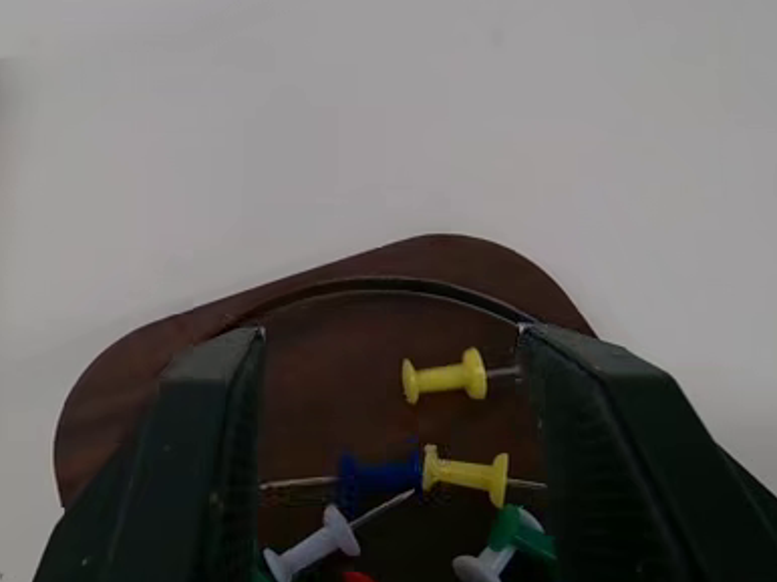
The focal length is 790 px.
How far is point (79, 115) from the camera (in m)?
0.18
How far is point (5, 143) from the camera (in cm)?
17.9
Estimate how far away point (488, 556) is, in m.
0.12
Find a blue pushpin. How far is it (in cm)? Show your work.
Location: (359, 482)
Opposite edges: (338, 486), (422, 479)
Apparent span = sqrt((422 - 338)^2 + (486 - 479)^2) = 84 px
Physical span: about 1.4 cm
Depth = focal length * physical span / apparent span = 790 * 1.4 / 84 = 13.2 cm
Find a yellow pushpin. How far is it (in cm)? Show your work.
Location: (439, 472)
Opposite edges: (423, 471), (505, 480)
Apparent span = sqrt((505 - 423)^2 + (480 - 471)^2) = 82 px
Physical span: about 1.3 cm
Depth = focal length * physical span / apparent span = 790 * 1.3 / 82 = 12.5 cm
